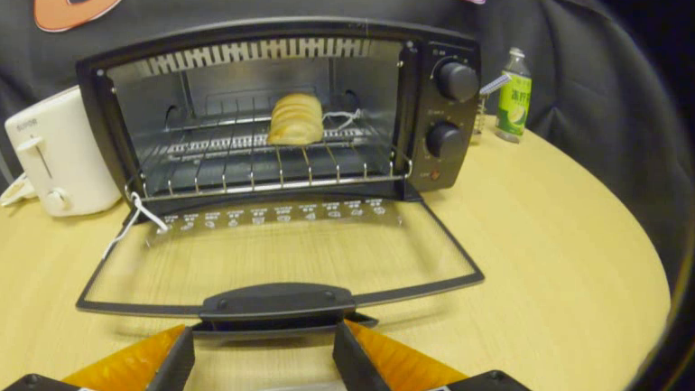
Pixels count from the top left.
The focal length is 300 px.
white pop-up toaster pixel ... (60, 151)
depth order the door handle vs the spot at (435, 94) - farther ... The spot at (435, 94)
